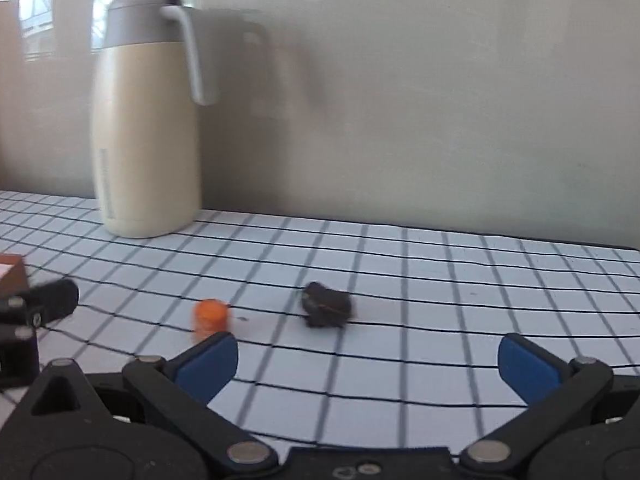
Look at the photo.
**In the horizontal range covered by the dark lumpy fruit at (327, 304) and the cream jug at (147, 115), is the dark lumpy fruit at (327, 304) at the right or left end?**
right

**Turned upside down by a half turn, would the image show the cream jug at (147, 115) in its right half?**
yes

**Ranked by vertical place in the image, with rank 1 nearest the top edge, which of the cream jug at (147, 115) or the dark lumpy fruit at (327, 304) has the lower-numbered rank?**
the cream jug

